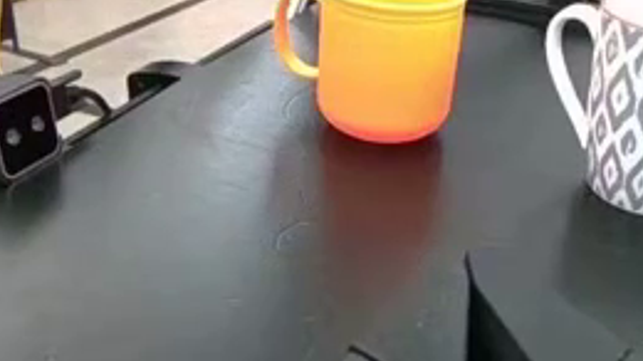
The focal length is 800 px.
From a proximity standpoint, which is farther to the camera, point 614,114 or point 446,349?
point 614,114

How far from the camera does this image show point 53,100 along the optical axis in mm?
462

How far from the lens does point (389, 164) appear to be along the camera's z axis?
0.472m

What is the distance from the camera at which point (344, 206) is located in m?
0.428

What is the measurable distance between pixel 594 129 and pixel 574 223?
0.056 meters

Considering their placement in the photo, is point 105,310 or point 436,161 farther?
point 436,161

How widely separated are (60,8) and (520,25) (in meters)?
2.691

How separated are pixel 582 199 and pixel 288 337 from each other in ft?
0.654

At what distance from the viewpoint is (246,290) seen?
1.198 feet

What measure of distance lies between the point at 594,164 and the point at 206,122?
0.240 m

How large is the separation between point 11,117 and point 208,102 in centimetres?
14.3

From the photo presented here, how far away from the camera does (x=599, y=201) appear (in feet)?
1.445

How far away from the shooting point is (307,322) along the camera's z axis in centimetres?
34.7

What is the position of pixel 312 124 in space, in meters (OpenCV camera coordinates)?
(-0.004, -0.036, 0.516)

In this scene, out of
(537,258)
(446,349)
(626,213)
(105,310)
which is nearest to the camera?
(446,349)

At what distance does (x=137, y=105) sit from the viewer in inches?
21.03

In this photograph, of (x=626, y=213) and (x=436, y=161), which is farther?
(x=436, y=161)

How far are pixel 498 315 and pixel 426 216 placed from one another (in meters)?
0.336

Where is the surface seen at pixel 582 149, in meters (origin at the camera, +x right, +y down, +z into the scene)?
(0.165, -0.020, 0.494)

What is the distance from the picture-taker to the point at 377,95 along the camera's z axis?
0.471m

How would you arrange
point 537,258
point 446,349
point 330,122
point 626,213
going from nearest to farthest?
point 446,349
point 537,258
point 626,213
point 330,122

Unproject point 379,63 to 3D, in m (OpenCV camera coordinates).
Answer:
(0.035, -0.068, 0.459)

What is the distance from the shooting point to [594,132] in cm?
43.4
